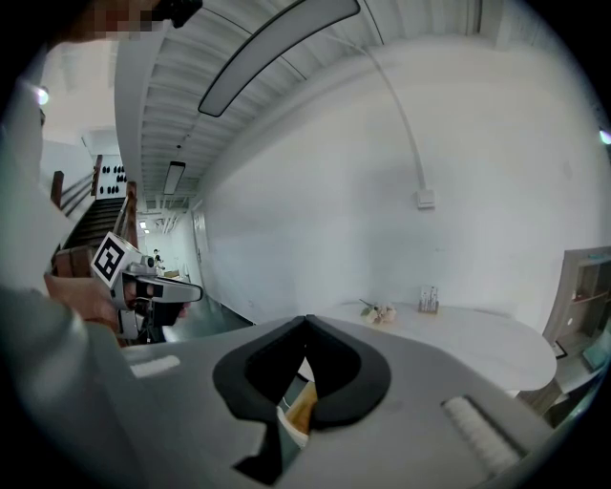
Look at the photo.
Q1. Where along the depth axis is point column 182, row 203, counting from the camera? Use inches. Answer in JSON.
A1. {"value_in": 121.9}

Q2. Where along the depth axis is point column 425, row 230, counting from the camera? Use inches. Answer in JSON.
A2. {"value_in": 24.4}

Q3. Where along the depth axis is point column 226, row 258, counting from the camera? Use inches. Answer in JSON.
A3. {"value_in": 76.4}

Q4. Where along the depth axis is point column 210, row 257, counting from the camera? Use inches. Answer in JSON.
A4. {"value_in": 94.8}

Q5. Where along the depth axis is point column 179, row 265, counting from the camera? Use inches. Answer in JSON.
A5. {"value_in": 196.4}

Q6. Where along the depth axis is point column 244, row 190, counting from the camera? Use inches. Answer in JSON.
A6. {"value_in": 57.8}

